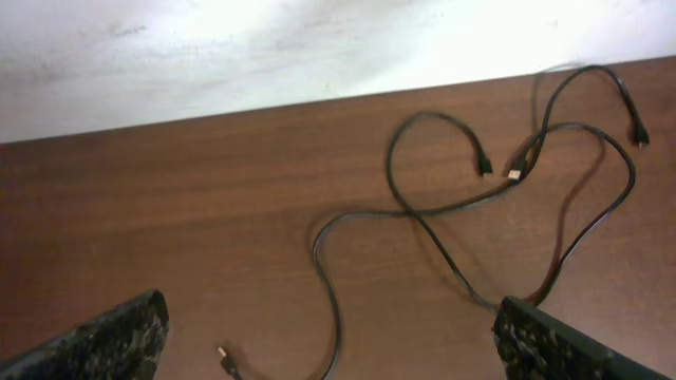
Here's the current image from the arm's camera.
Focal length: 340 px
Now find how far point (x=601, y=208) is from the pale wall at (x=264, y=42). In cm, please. ~45.3 centimetres
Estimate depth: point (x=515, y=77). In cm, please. ~48.6 centimetres
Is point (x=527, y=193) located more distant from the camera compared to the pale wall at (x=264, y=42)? yes
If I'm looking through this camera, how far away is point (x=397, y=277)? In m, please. ~0.416 metres
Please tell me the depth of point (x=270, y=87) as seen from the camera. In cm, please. ~45.1 centimetres
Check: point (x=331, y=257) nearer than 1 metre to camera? yes
